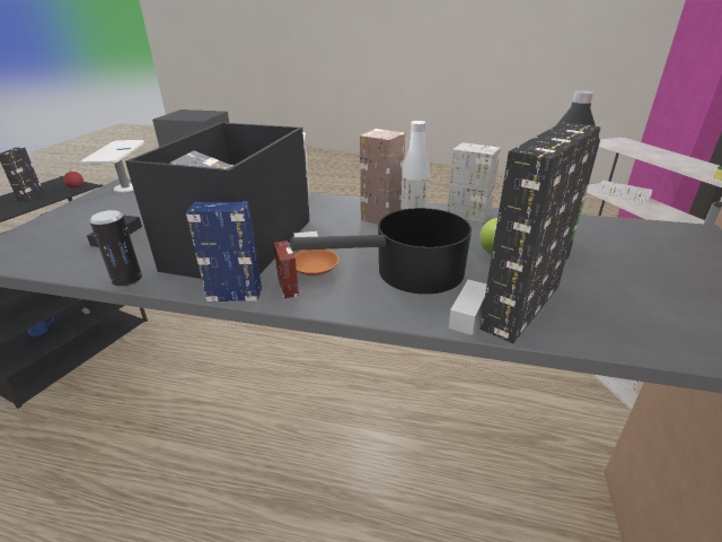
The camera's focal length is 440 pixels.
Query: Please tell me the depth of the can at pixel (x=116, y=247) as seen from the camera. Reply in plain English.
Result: Approximately 772 mm.
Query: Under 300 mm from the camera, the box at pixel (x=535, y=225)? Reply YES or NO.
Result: NO
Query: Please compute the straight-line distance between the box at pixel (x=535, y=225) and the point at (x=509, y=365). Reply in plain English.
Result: Estimated: 1536 mm.
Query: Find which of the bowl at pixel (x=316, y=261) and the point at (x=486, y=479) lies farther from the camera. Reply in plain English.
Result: The more distant is the point at (x=486, y=479).
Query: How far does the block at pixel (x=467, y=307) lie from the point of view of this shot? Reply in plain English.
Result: Close to 685 mm.
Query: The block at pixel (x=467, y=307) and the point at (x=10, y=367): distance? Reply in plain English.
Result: Roughly 1937 mm.
